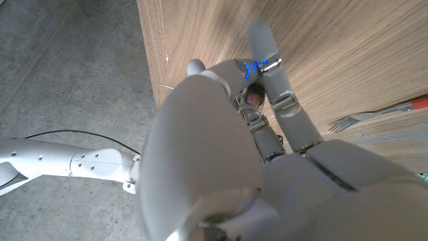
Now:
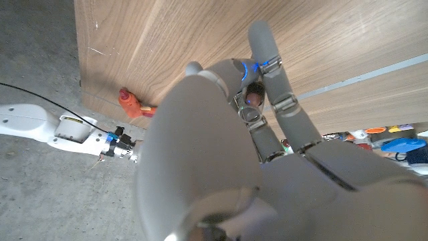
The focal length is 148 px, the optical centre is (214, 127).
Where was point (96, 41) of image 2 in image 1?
[168, 77]
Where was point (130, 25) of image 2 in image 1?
[204, 46]
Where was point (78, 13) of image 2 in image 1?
[148, 49]
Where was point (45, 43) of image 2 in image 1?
[134, 85]
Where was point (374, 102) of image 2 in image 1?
out of view
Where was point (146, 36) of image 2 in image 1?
[225, 55]
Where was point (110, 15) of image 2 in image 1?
[181, 39]
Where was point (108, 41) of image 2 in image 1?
[179, 74]
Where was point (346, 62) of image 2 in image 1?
out of view
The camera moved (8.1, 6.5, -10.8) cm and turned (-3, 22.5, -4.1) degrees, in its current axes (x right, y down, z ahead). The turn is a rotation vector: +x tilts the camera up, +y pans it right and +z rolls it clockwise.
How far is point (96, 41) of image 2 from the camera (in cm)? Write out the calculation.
Same point in image 1: (168, 77)
Lens distortion: small, but non-square pixels can throw off triangulation
Depth by eye ≈ 33.2 cm
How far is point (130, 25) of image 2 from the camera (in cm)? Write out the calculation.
Same point in image 1: (204, 46)
Lens distortion: small, but non-square pixels can throw off triangulation
Depth by eye ≈ 28.1 cm
